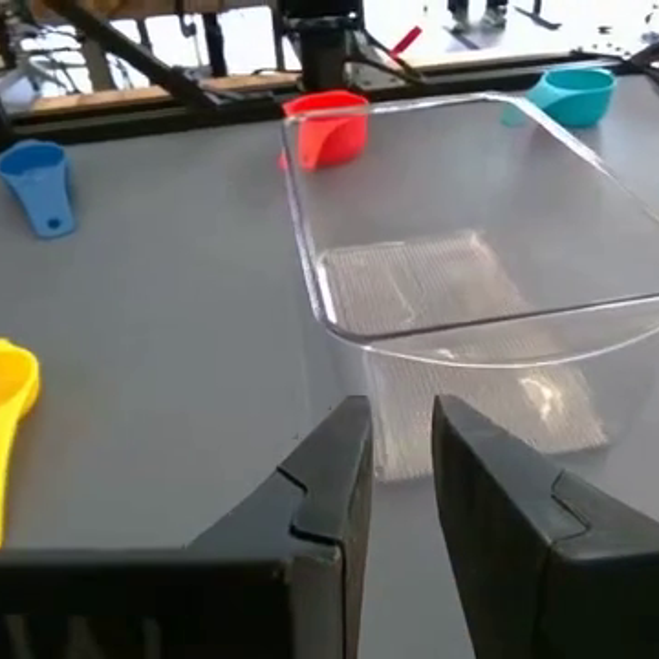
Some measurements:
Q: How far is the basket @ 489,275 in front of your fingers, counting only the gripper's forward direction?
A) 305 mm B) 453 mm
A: A
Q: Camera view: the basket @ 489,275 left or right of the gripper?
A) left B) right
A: B
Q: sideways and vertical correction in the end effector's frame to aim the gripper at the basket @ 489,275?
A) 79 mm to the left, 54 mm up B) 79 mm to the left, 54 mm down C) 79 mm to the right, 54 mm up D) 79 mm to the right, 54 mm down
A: D
